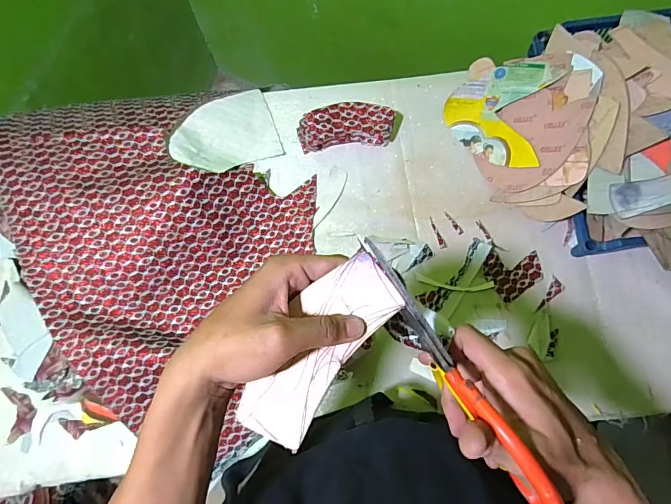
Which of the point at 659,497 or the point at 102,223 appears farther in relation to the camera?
the point at 659,497

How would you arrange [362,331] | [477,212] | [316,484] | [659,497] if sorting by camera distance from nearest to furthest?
1. [362,331]
2. [316,484]
3. [477,212]
4. [659,497]

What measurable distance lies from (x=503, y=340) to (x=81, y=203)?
669 millimetres

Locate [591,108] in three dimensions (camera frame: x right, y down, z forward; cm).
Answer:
(37.3, -20.9, 60.5)

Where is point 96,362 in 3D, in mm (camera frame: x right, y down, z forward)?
(-327, 151, 569)

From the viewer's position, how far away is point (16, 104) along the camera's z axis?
2.871 ft

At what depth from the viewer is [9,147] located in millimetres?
632

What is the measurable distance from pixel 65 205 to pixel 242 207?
0.253 meters

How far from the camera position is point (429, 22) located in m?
0.920

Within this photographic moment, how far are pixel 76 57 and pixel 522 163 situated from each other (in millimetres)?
1024

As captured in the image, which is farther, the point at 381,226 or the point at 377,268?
the point at 381,226

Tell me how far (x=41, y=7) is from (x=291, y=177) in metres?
0.676

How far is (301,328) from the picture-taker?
0.254 metres

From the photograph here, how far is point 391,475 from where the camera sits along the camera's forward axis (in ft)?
1.082

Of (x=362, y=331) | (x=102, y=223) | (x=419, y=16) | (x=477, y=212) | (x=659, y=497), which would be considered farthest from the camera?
(x=659, y=497)

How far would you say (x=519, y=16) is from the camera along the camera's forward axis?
2.729ft

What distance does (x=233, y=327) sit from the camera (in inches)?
10.02

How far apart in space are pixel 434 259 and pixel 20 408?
66.7 centimetres

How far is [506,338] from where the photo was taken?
2.122ft

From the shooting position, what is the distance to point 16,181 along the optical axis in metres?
0.613

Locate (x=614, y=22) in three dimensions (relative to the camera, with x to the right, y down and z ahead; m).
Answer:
(0.449, -0.369, 0.668)

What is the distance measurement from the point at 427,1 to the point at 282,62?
607 mm

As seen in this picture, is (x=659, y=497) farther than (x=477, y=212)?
Yes
